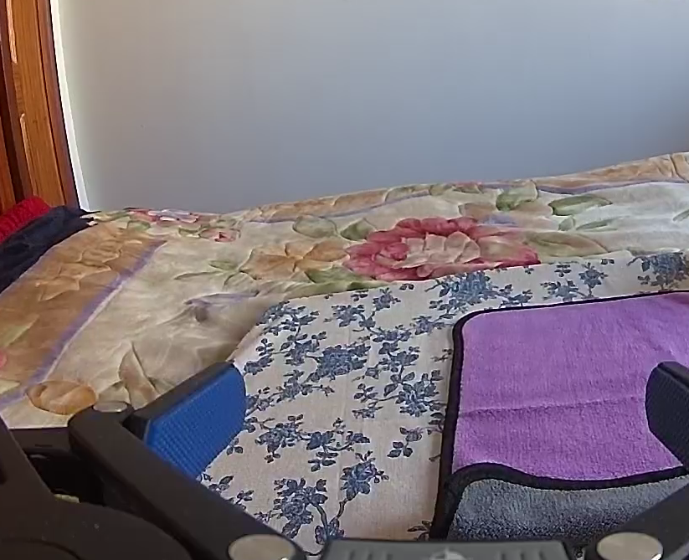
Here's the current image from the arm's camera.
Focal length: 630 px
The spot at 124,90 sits 1.86 m from the camera.
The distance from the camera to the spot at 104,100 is 1.88 m.
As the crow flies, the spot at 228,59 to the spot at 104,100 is 0.46 m.
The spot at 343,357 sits 0.55 m from the camera.
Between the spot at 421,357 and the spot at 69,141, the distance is 1.77 m.
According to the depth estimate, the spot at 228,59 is 1.78 m from the camera.
